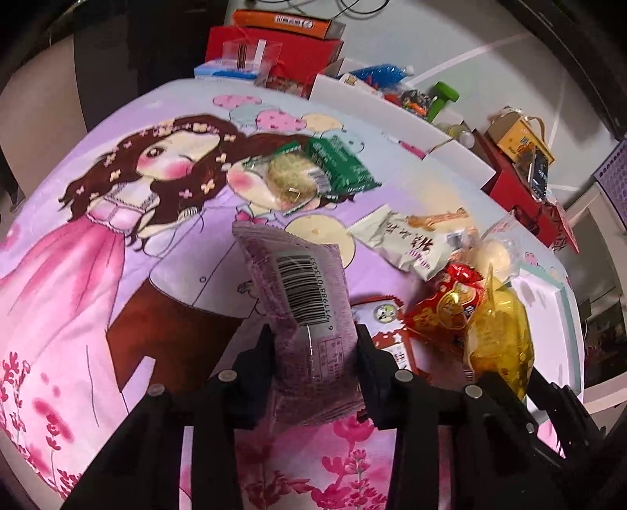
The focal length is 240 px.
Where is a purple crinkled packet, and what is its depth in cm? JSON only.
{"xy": [299, 280], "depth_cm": 10.5}
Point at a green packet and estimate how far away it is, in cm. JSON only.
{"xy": [349, 177], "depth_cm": 22.0}
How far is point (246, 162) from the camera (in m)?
0.21
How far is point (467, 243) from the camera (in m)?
0.22
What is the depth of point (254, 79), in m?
0.35
